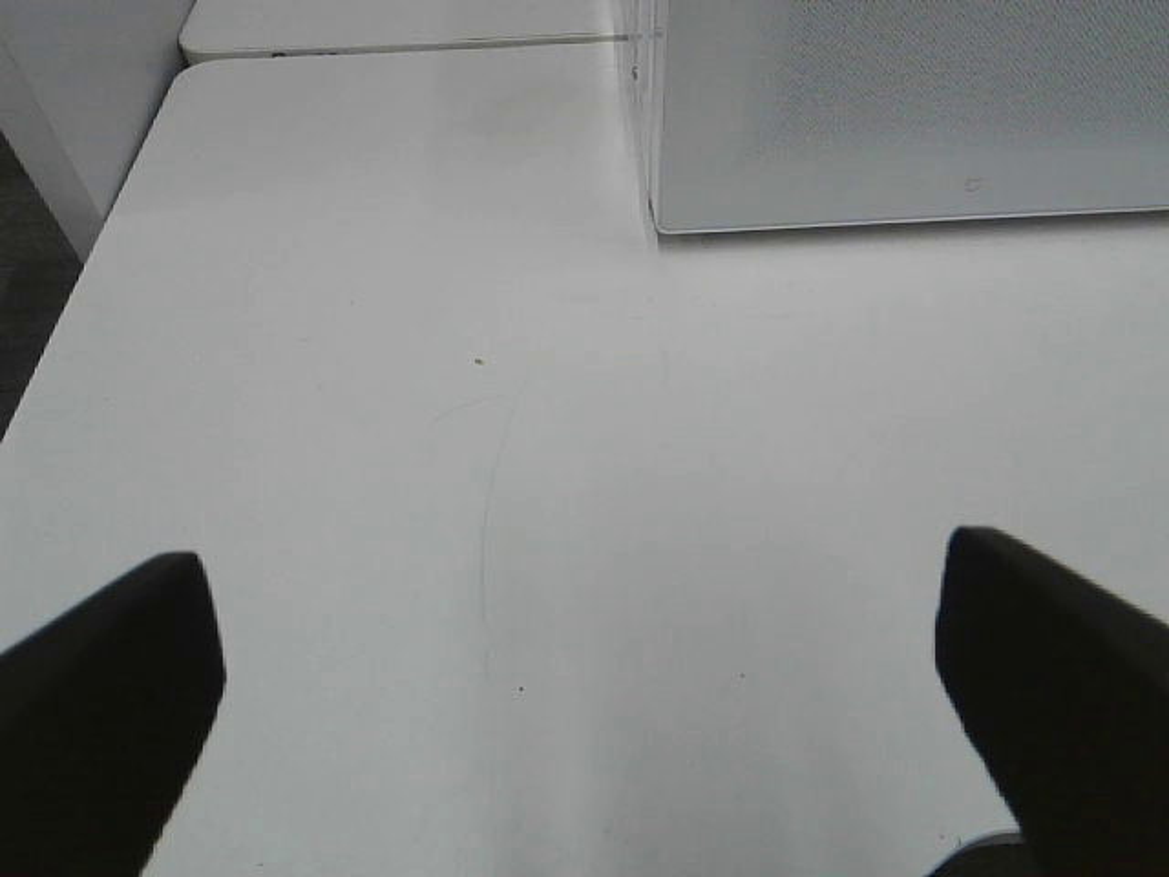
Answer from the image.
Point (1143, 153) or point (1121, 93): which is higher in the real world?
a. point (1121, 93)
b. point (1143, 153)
a
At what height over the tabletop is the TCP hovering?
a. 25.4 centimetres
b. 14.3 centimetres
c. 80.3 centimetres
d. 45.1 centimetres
a
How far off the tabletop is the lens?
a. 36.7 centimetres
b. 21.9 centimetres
a
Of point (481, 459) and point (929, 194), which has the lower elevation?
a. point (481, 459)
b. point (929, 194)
a
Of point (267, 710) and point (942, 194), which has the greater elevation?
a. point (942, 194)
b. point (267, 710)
a
